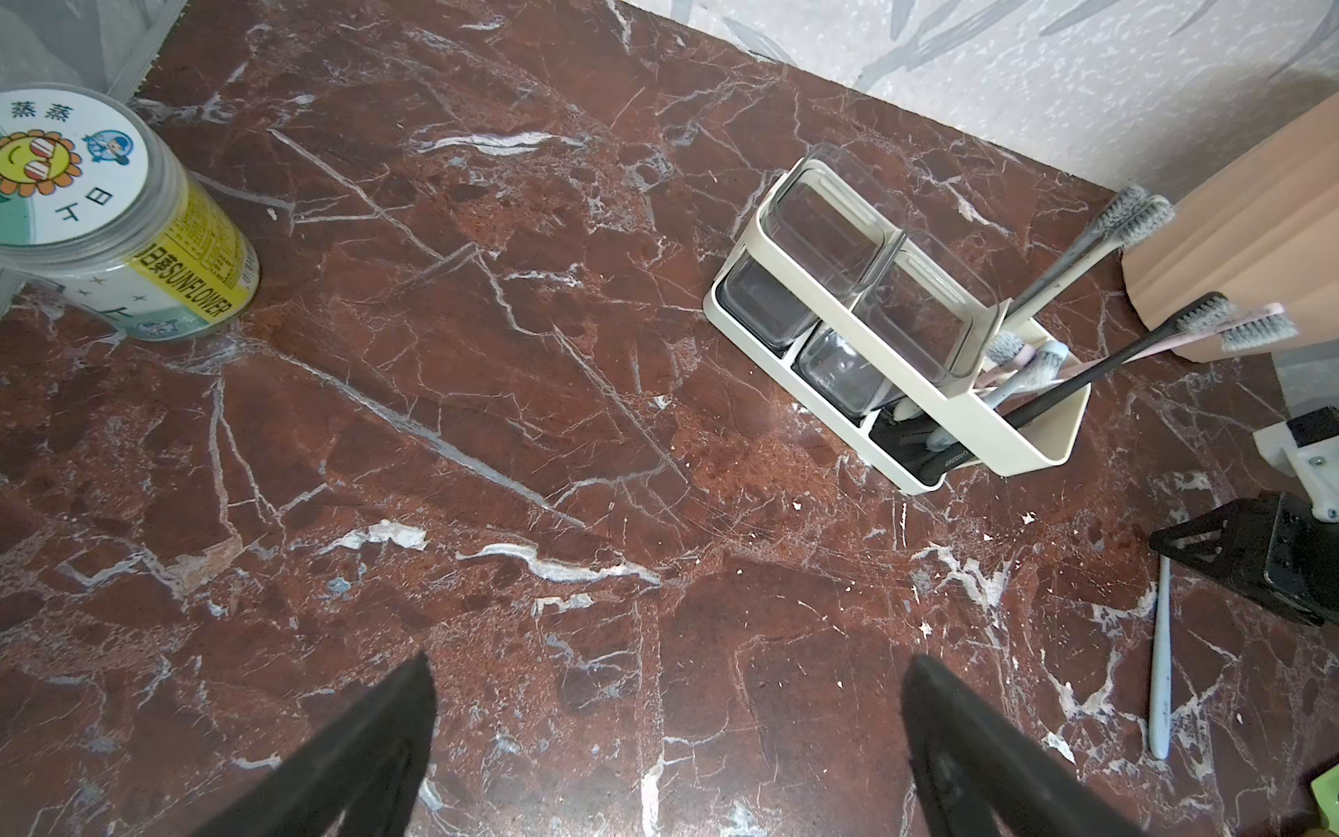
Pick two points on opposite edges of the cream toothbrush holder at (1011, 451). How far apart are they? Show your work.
Actual span ≈ 21.9 cm
Edges: (745, 229), (1046, 467)
Apparent span = √((1046 − 745)² + (467 − 229)²) = 384 px
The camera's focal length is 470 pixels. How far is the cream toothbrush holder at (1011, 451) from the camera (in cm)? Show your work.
Distance = focal length × actual span ÷ apparent span = 470 × 21.9 ÷ 384 = 26.8 cm
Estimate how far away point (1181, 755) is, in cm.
37.6
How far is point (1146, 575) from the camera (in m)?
0.42
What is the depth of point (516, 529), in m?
0.29
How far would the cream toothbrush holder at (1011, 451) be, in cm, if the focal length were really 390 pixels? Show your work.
Distance = focal length × actual span ÷ apparent span = 390 × 21.9 ÷ 384 = 22.2 cm
